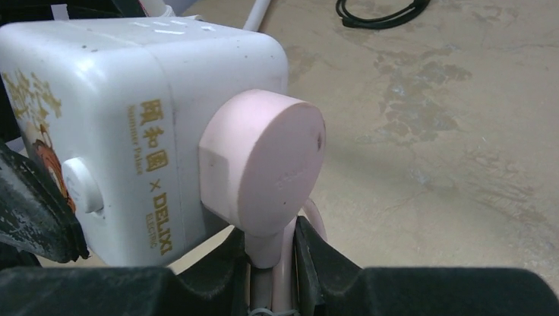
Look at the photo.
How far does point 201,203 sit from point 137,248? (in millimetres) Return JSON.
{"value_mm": 17}
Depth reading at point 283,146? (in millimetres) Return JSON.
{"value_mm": 78}
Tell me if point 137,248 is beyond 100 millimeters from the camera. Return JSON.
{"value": false}
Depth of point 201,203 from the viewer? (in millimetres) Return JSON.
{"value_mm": 82}
